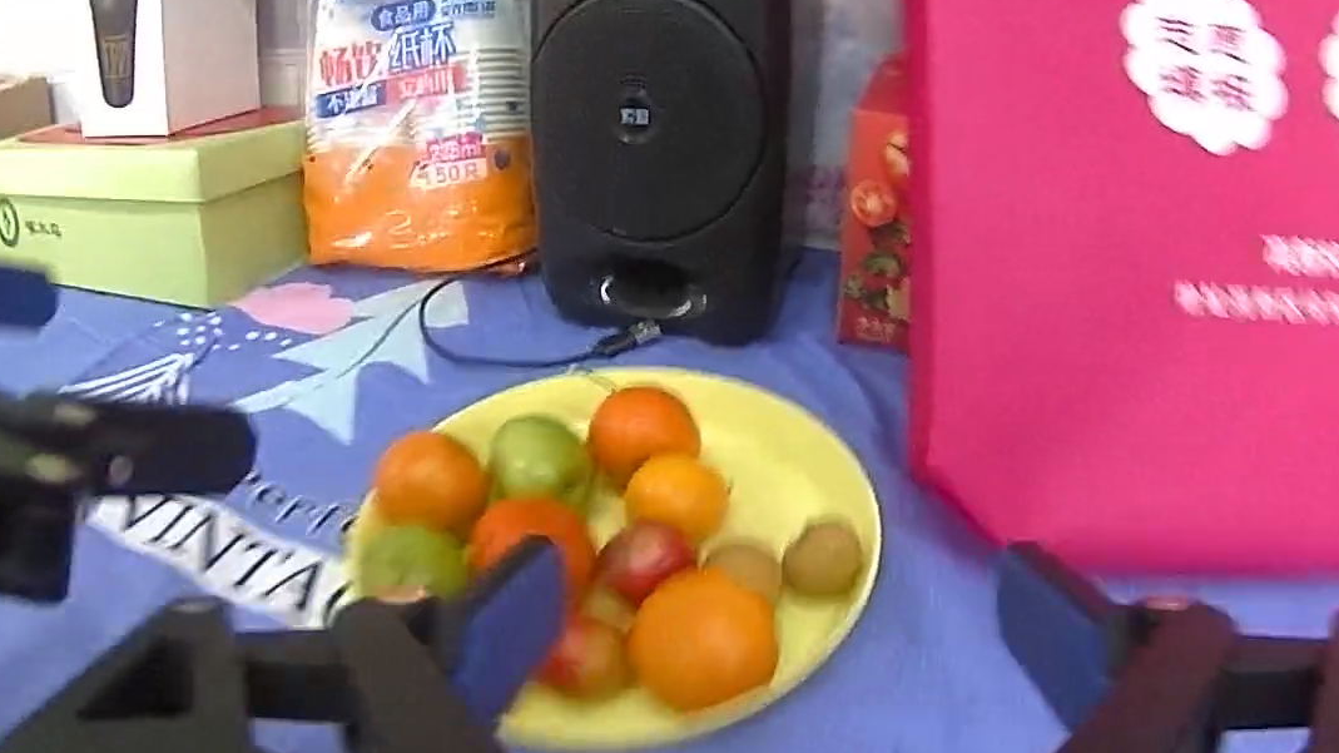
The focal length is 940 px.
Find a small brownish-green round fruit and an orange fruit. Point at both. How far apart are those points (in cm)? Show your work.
Small brownish-green round fruit: pixel (826, 560), depth ≈ 28.9 cm
Orange fruit: pixel (700, 645), depth ≈ 24.4 cm
Offset across the image ≈ 3.9 cm
Depth offset = 28.9 - 24.4 = 4.5 cm
Straight-line distance = sqrt(offset across the image^2 + depth offset^2) = sqrt(3.9^2 + 4.5^2) = 6.0 cm
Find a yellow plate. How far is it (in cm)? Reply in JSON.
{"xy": [790, 475], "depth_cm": 34.9}
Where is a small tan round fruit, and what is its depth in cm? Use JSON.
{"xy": [742, 560], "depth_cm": 27.8}
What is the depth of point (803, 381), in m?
0.416
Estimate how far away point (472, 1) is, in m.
0.473
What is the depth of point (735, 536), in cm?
32.4
